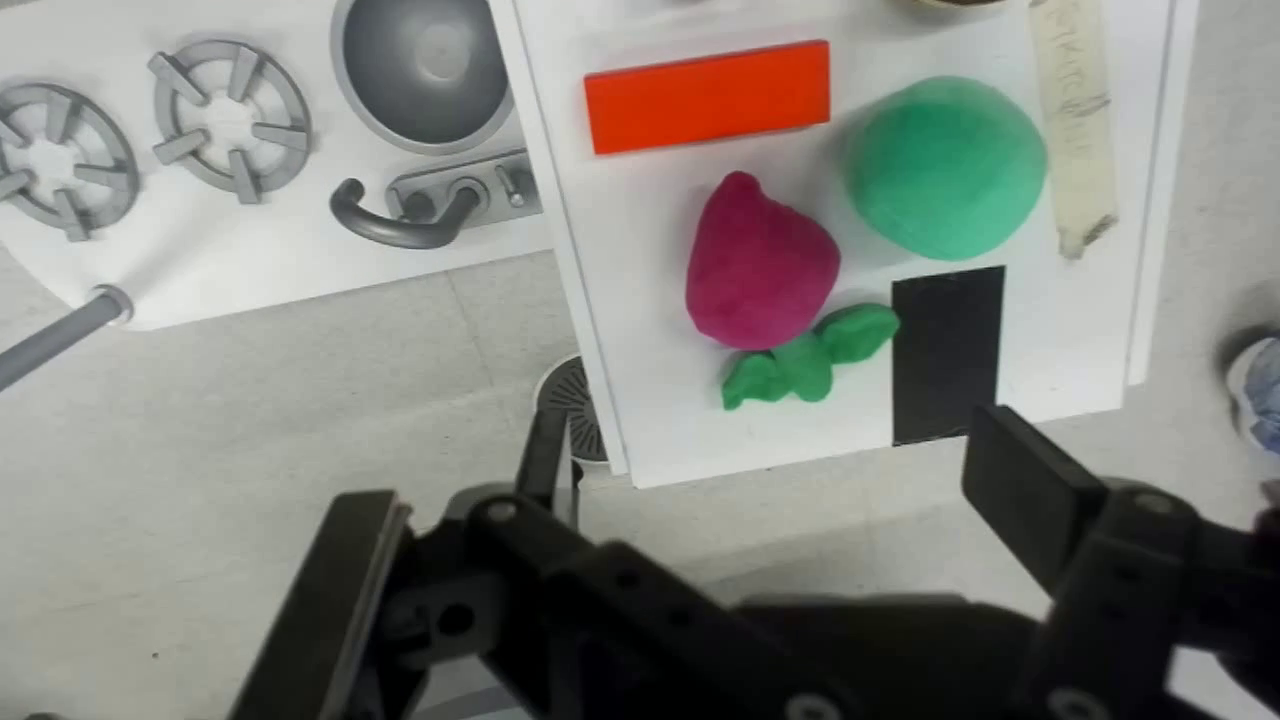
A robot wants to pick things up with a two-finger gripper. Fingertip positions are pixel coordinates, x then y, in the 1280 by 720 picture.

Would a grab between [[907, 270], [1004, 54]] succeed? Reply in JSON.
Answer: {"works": true}

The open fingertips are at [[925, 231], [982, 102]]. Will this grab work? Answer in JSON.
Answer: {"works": false, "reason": "too_narrow"}

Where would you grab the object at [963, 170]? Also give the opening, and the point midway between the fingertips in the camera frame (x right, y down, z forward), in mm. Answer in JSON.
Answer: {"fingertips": [[870, 259], [1006, 56]], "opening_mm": 83, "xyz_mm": [110, -73, 273]}

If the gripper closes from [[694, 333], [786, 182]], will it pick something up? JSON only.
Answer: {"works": true}

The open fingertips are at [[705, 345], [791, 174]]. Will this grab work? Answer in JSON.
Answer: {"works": true}

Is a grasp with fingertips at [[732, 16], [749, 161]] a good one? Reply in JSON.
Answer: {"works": false, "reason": "blocked"}

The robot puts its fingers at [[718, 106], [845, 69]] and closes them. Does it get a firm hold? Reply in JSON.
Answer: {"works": false, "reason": "finger_hits_object"}

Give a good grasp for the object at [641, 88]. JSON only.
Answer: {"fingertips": [[656, 24], [672, 177]]}

